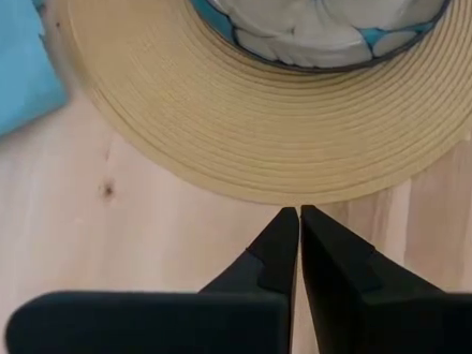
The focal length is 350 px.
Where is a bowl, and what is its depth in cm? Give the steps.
Position in the image: (318, 19)
Edges: (204, 19), (439, 19)
Size in the image = 439 − 204 = 235 px
Physical size ≈ 16.6 cm
Distance = focal length × physical size / size in the image = 350 × 16.6 / 235 = 24.7 cm
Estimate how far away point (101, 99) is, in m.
0.256
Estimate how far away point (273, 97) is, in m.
0.260
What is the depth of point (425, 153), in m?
0.257
